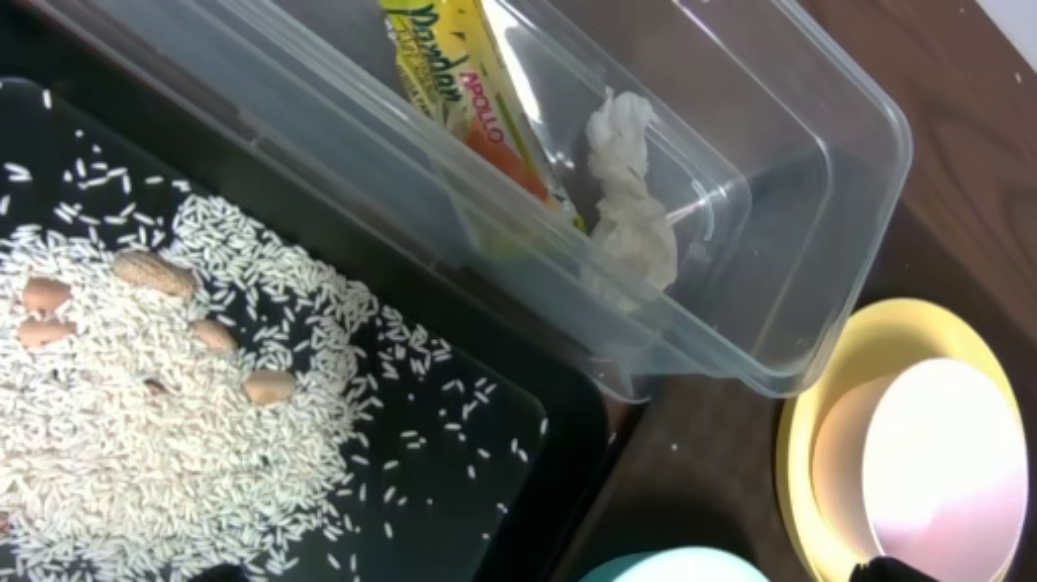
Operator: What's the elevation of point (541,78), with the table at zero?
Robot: It's 0.0 cm up.
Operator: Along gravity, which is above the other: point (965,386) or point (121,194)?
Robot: Point (965,386) is higher.
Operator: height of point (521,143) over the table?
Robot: It's 2.1 cm up.
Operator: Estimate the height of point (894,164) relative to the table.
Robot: Its height is 10.3 cm.
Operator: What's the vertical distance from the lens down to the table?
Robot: The camera is at 27.9 cm.
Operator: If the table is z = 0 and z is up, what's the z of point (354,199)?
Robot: Its height is 1.7 cm.
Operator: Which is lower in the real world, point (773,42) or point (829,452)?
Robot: It's point (829,452).
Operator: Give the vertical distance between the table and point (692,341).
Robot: It's 9.7 cm up.
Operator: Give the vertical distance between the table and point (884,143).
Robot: It's 10.0 cm up.
